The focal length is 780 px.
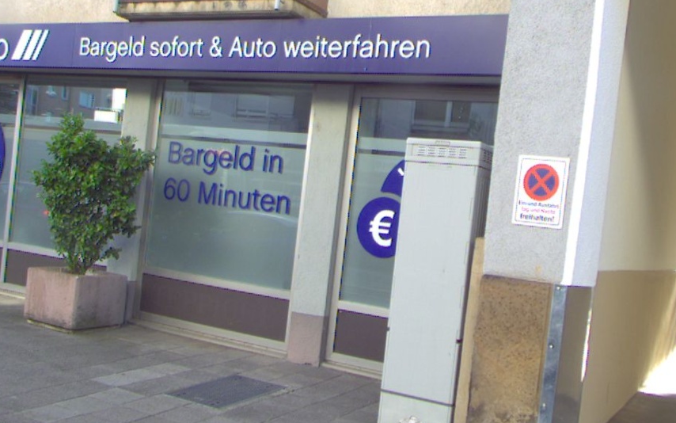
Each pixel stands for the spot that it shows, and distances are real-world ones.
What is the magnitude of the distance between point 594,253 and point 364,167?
284 cm

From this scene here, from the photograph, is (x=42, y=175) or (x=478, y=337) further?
(x=42, y=175)

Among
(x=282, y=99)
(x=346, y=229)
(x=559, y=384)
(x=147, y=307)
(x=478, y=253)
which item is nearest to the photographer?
(x=559, y=384)

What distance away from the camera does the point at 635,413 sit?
6.90m

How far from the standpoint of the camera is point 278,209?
7240 millimetres

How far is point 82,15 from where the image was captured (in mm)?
8479

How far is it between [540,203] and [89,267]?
15.2 ft

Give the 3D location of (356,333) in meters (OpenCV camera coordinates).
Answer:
(0.16, 1.02, 6.77)

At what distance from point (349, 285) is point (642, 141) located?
2.73 meters

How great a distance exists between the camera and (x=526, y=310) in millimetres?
4593

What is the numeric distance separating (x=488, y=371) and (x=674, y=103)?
16.1 ft

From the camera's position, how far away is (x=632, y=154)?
236 inches

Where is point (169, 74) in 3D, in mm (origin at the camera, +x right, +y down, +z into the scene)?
(-1615, -1258, 7484)

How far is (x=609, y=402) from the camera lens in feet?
20.4

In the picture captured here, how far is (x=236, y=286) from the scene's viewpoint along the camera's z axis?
24.2ft

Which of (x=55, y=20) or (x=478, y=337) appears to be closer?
(x=478, y=337)

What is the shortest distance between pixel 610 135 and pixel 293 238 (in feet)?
10.8

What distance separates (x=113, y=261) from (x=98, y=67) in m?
1.86

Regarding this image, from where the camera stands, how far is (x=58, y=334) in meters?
7.09

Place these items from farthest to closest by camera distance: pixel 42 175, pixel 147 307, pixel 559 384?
pixel 147 307
pixel 42 175
pixel 559 384

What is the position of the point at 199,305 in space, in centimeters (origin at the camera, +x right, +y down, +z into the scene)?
(-134, 88, 757)

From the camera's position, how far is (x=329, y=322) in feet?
22.7

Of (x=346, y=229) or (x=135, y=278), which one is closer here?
(x=346, y=229)
